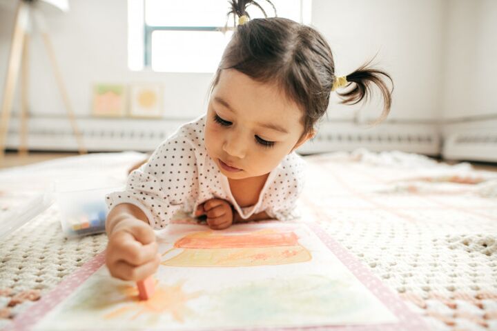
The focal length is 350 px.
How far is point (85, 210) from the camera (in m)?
0.608
